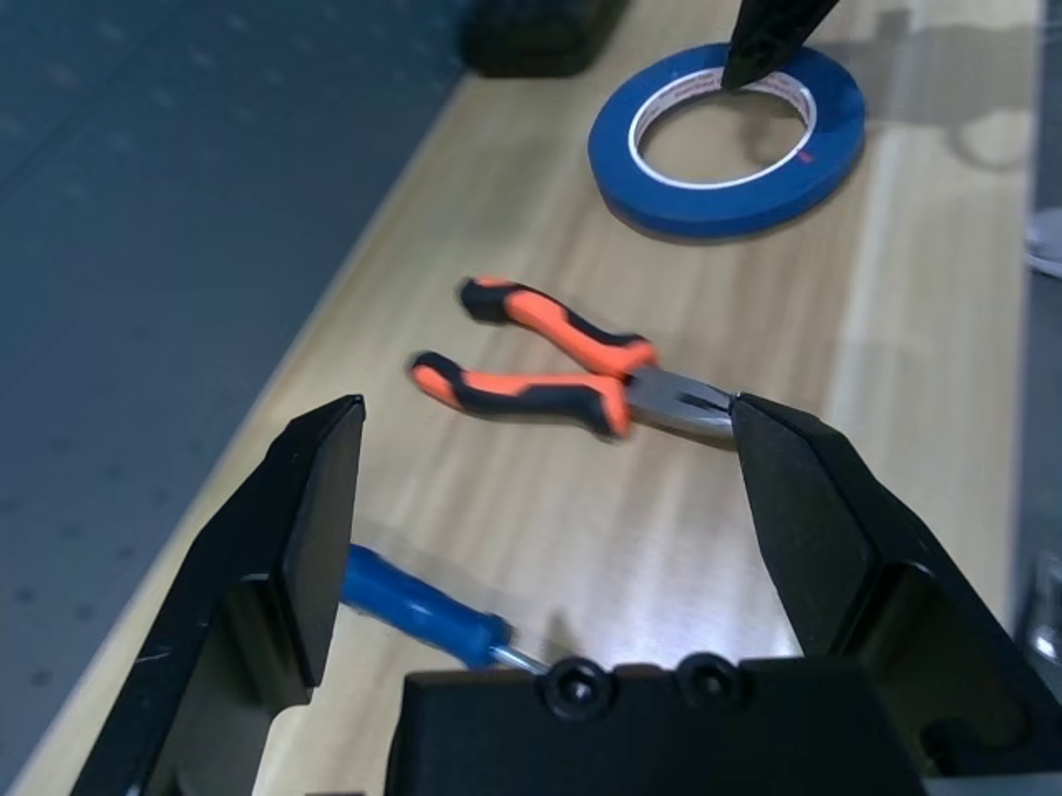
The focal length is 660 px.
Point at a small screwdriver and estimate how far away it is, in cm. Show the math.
Location: (415, 601)
Endpoints: (429, 644), (452, 598)
Apparent size = sqrt((452 - 429)^2 + (644 - 598)^2) = 51 px
True size ≈ 1.7 cm
Depth = focal length * true size / apparent size = 660 * 1.7 / 51 = 22.0 cm
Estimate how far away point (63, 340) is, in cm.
22.9
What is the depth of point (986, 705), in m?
0.069
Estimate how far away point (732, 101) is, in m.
0.346
